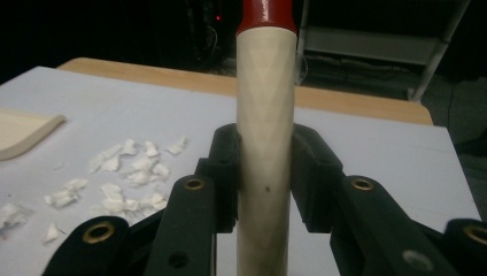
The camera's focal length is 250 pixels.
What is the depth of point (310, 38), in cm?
156.4
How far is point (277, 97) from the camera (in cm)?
8.7
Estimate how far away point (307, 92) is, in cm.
46.7
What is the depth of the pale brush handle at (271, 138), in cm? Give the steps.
Physical size: about 1.8 cm
Edges: (240, 138), (291, 138)
Size in pixels = 291 - 240 = 51 px
Depth = focal length * physical size / size in pixels = 250 * 1.8 / 51 = 8.8 cm
